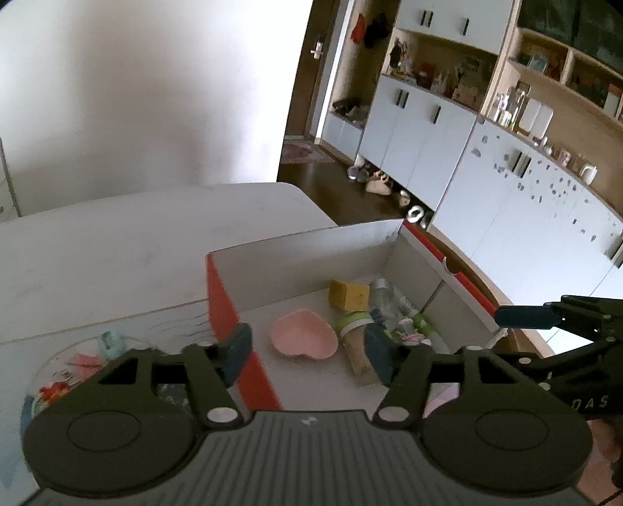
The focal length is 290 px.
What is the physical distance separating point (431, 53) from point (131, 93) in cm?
226.2

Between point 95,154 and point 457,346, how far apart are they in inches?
48.87

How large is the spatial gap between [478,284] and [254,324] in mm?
363

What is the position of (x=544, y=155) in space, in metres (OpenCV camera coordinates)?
(1.302, -0.576, 1.138)

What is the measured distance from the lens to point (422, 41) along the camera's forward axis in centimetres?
183.7

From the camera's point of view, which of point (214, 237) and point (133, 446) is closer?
point (133, 446)

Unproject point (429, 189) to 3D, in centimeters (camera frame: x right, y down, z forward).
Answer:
(86.3, -50.1, 192.0)

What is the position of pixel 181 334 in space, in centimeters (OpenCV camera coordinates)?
(-14.7, 8.7, 30.7)

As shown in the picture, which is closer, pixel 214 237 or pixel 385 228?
pixel 385 228

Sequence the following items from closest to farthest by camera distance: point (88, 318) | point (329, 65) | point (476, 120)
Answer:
point (88, 318) < point (476, 120) < point (329, 65)

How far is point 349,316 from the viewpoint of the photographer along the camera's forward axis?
323mm

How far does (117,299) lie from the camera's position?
1.032 feet

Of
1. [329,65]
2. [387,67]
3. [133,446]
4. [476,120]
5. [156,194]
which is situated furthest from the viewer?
[329,65]

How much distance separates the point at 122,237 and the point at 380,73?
2375 millimetres

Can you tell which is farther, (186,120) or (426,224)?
(426,224)

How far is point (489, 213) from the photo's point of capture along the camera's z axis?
1548mm

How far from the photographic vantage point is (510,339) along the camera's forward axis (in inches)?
14.22

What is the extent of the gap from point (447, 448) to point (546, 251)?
1.799m

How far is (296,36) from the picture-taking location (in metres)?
0.916

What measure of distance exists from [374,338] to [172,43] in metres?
1.117

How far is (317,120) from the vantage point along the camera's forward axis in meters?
2.783

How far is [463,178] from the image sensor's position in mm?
1655

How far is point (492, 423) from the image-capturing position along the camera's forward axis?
49mm
